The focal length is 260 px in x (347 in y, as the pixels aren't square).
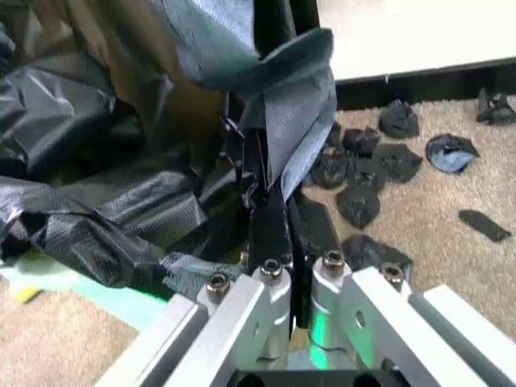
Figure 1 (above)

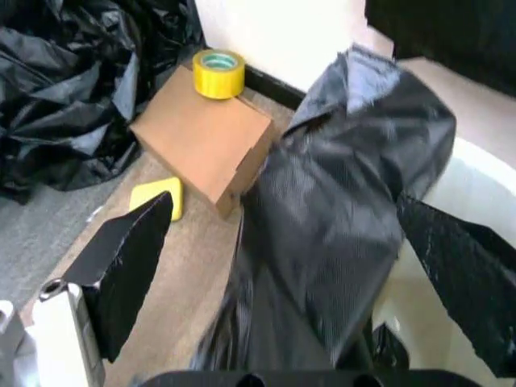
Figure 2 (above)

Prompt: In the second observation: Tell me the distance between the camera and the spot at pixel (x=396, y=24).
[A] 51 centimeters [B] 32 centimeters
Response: [B]

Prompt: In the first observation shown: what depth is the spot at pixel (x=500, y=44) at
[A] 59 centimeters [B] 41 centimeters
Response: [B]

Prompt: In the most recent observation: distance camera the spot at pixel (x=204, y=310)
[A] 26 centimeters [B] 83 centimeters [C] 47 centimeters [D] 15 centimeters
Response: [C]

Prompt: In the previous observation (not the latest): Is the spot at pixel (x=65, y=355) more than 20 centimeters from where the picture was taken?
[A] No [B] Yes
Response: [B]

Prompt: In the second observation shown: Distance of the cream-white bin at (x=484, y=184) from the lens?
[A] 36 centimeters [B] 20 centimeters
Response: [B]

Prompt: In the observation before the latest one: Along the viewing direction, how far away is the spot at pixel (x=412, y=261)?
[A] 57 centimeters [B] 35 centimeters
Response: [B]

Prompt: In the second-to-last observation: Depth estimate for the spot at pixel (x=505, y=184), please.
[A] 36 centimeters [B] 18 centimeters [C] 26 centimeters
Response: [A]

